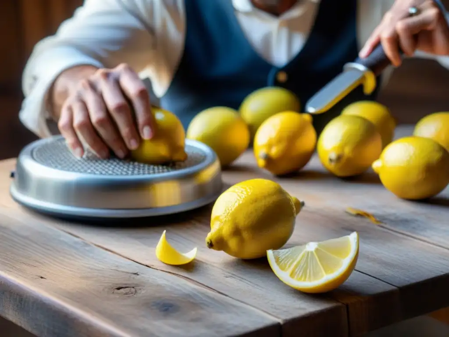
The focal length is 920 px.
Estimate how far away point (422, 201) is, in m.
0.934
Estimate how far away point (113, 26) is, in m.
1.300
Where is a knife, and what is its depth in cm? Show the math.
Location: (350, 81)
Opposite edges: (306, 111), (400, 51)
Span in the image = √((400 - 306)² + (111 - 51)²) = 112 px
Actual span ≈ 13.1 cm
Depth = focal length · actual span / span in the image = 920 · 13.1 / 112 = 107.6 cm
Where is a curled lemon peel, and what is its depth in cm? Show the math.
Location: (172, 253)
Opposite edges: (155, 246), (192, 260)
Span in the image = √((192 - 155)² + (260 - 246)²) = 40 px
Actual span ≈ 3.3 cm
Depth = focal length · actual span / span in the image = 920 · 3.3 / 40 = 75.9 cm
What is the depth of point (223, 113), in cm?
105.4
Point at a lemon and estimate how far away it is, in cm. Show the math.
Location: (252, 219)
Opposite edges: (205, 241), (297, 198)
Span in the image = √((297 - 205)² + (241 - 198)²) = 102 px
Actual span ≈ 8.4 cm
Depth = focal length · actual span / span in the image = 920 · 8.4 / 102 = 75.8 cm
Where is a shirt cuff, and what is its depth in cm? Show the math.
Location: (44, 82)
Opposite edges: (25, 126), (68, 48)
Span in the image = √((68 - 25)² + (126 - 48)²) = 89 px
Actual span ≈ 11.2 cm
Depth = focal length · actual span / span in the image = 920 · 11.2 / 89 = 115.8 cm
